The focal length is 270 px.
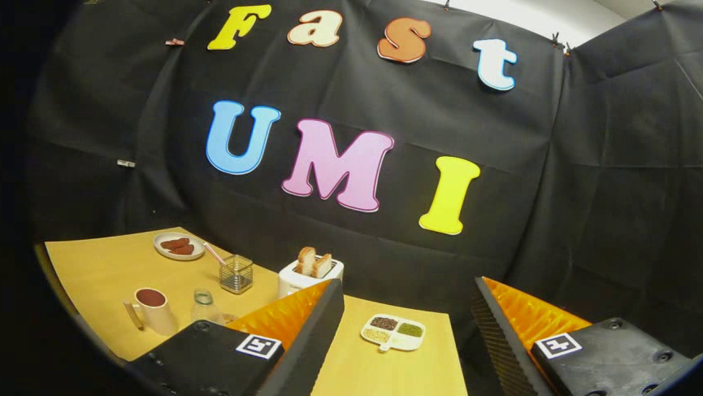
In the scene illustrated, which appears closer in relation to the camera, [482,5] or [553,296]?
[553,296]

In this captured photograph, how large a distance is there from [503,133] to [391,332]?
2.814ft

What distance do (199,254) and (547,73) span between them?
1631 mm

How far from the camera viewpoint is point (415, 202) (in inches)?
35.29

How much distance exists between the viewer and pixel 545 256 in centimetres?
78.8

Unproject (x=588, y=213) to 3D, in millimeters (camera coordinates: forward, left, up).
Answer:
(630, -771, -86)

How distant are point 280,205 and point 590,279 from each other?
1.104 m

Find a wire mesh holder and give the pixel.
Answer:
[236, 274]

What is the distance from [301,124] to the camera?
936 mm

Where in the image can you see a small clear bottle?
(202, 307)

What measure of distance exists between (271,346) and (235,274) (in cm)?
73.4

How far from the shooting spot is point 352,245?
3.072 ft

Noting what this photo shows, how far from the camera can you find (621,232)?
18.50 inches

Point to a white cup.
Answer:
(151, 309)

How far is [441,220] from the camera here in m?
0.887

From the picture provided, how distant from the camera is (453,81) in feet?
2.806

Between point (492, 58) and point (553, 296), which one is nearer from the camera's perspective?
point (553, 296)

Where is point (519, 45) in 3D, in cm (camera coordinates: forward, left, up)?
(79.6, -69.0, 75.3)

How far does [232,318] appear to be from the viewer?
21.67 inches
